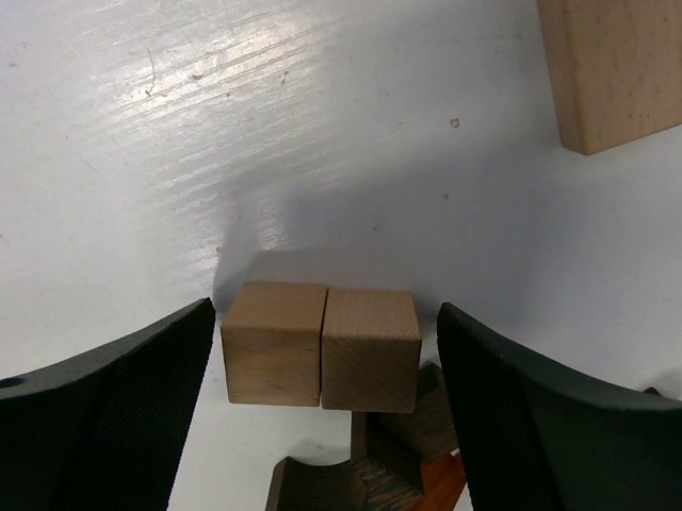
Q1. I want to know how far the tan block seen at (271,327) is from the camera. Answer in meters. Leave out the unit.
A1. 0.13

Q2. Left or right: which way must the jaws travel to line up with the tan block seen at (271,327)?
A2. left

